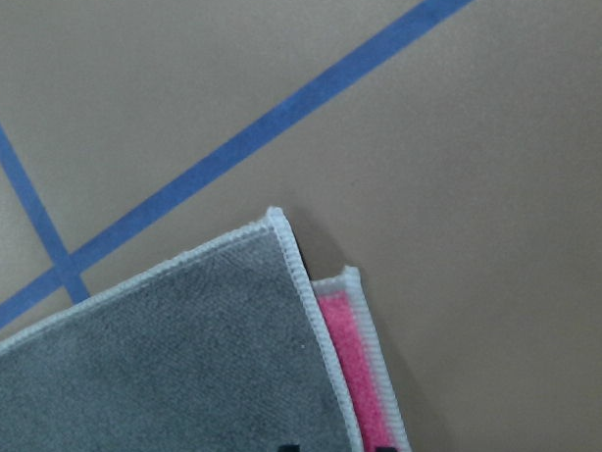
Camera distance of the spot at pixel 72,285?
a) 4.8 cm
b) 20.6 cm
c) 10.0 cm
b) 20.6 cm
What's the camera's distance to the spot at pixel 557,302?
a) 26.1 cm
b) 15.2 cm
b) 15.2 cm
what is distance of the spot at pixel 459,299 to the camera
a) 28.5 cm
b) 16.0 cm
b) 16.0 cm
